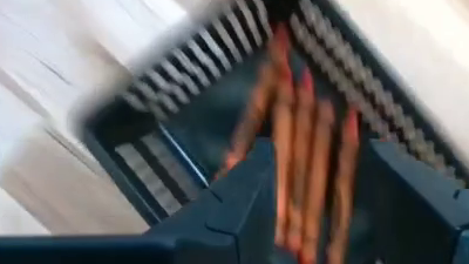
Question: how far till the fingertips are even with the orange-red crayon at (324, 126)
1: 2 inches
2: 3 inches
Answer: 2

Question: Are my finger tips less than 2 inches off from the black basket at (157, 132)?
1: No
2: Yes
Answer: 1

